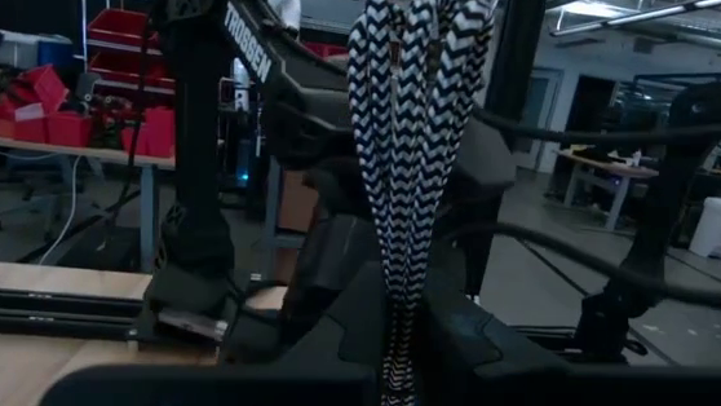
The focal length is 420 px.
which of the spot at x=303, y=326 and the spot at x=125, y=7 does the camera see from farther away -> The spot at x=125, y=7.
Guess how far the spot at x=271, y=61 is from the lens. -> 31 centimeters.
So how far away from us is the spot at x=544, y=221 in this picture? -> 460 centimeters.
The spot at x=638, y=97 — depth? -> 467 centimeters.
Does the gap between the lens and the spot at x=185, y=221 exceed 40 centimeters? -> Yep.
